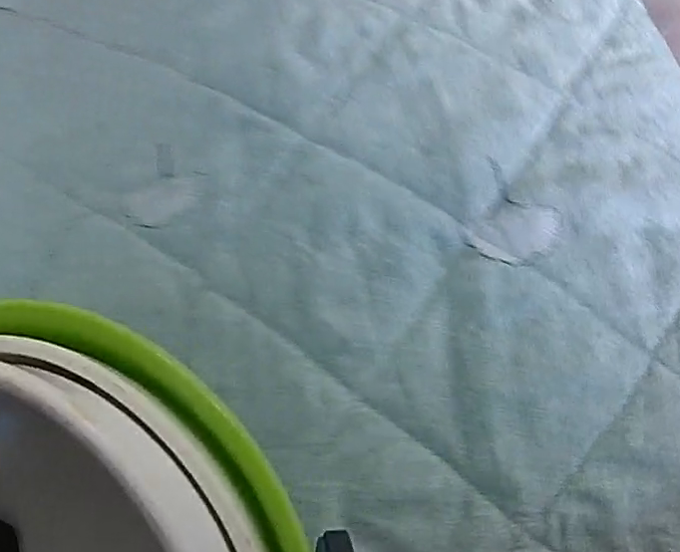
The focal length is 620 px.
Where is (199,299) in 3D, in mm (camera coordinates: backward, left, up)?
(-336, 78, -12)

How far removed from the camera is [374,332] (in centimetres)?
30.8

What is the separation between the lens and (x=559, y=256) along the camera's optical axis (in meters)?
0.297

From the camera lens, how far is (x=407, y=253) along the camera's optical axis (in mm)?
316

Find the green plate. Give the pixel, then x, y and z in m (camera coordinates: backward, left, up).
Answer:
(245, 470), at (-0.098, 0.016, -0.033)

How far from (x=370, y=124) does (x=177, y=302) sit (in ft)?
0.492

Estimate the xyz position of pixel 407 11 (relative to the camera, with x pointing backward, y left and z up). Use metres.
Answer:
(-0.362, -0.046, 0.169)

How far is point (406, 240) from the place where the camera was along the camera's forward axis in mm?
318

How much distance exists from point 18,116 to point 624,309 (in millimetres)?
433

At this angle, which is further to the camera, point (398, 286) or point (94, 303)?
point (94, 303)

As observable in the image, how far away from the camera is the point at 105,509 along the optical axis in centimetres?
11.5

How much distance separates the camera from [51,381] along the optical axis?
0.093m

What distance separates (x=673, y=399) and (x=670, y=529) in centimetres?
6.3

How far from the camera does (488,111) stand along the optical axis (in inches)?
12.95

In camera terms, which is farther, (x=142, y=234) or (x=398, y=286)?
(x=142, y=234)

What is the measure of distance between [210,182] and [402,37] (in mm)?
148

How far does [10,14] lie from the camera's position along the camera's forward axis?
1.516 feet

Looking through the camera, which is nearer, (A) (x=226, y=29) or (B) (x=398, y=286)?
(B) (x=398, y=286)
